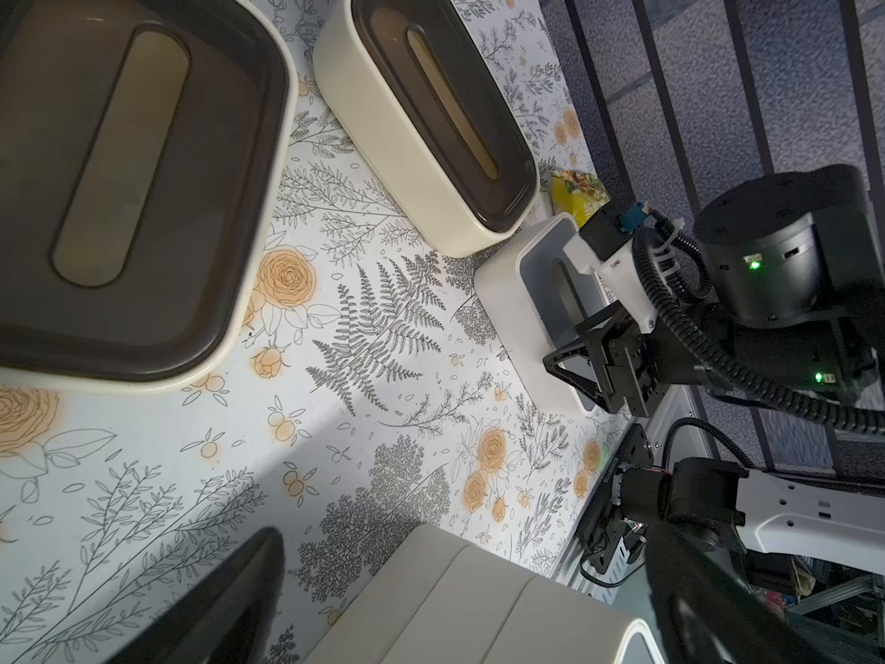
Should the end effector go left or right so it's aligned with the floral cloth at pixel (363, 425)?
left
how far to the grey lid at pixel (102, 112) from gripper tips in each direction
[centimetres] Leave out the unit. Count left and up and forward as positive.
[+15.2, +9.4, +11.9]
What's the forward offset of the floral cloth at pixel (363, 425) from the fingertips along the tool axis? [centimetres] Leave out the unit.
16.2
